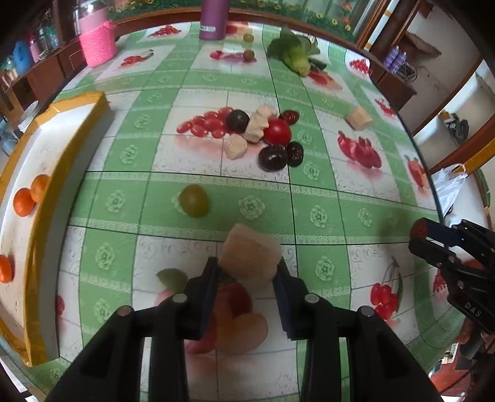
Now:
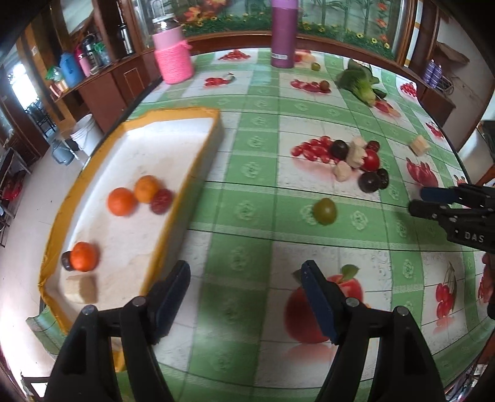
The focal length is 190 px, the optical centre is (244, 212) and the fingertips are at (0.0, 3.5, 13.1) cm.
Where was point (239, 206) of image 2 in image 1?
[110, 197]
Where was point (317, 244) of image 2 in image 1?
[188, 238]
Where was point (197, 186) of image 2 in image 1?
[75, 179]
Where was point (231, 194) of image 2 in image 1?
[106, 183]
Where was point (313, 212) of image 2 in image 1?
[180, 200]
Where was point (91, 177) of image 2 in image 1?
[8, 179]
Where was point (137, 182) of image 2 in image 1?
[33, 182]
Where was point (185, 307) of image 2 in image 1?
[72, 306]
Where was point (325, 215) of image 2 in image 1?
[191, 203]
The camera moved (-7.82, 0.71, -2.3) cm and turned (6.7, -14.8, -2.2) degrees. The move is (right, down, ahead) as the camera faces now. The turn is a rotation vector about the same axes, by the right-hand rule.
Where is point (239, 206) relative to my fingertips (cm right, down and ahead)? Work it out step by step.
Same point in image 1: (110, 197)
Lens distortion: too large to triangulate
Depth: about 19.7 cm
Right of the camera = (x - centre x) * depth / focal length = (239 - 244) * 19.7 / 190 = -0.5 cm
Down from the camera = (y - centre y) * depth / focal length = (206 - 212) * 19.7 / 190 = -0.6 cm
Offset = (right, down, depth) - fingertips = (-0.5, -0.6, 19.7) - (0.0, 3.5, 13.1) = (-0.5, -4.1, 6.6) cm
Between the fingers? no
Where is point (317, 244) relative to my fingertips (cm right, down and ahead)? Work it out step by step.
Same point in image 1: (188, 238)
Lens distortion: too large to triangulate
Depth: about 17.4 cm
Right of the camera: about 7.1 cm
Down from the camera: about 3.0 cm
Offset = (right, down, depth) - fingertips = (7.1, 3.0, 17.4) - (0.0, 3.5, 13.1) = (7.1, -0.5, 4.3) cm
Between the fingers? no
